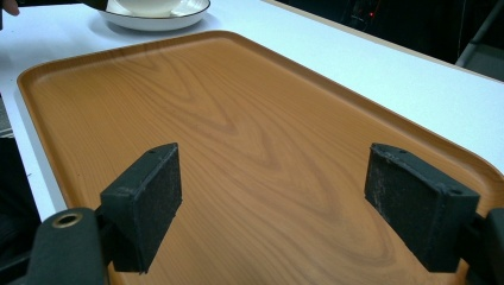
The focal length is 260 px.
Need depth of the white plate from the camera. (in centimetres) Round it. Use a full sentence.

The range from the camera to the white plate is 43 cm.

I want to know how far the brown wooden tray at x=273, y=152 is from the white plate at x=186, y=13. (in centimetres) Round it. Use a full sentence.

In the real scene, the brown wooden tray at x=273, y=152 and the white plate at x=186, y=13 are separated by 34 cm, point to point.

